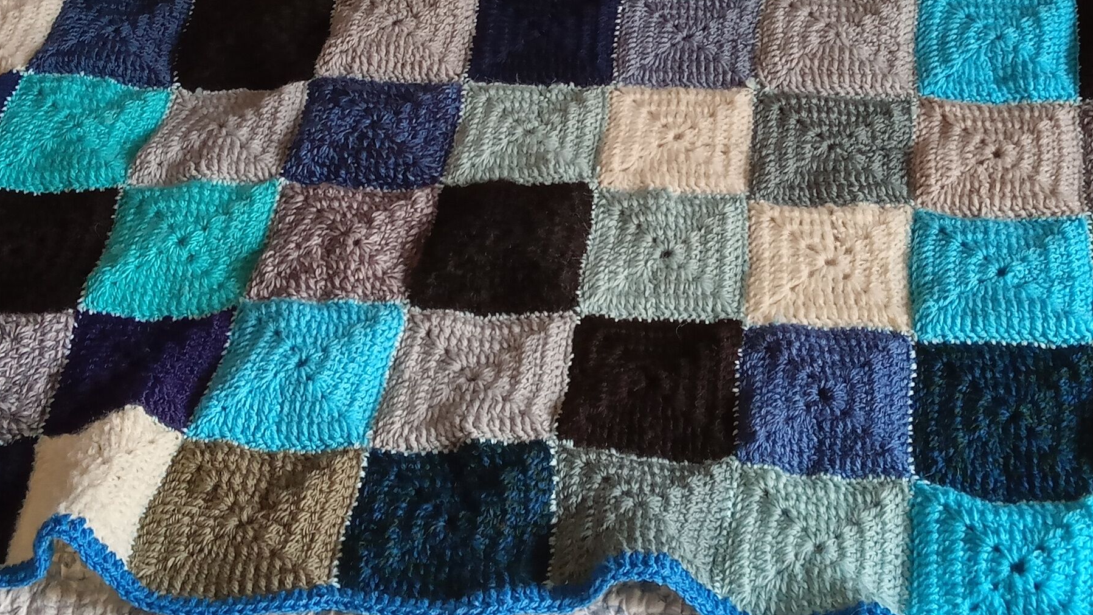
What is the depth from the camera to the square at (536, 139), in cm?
130.1
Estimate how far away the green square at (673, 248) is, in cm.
118.2
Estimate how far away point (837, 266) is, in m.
1.193
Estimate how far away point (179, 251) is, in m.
1.248
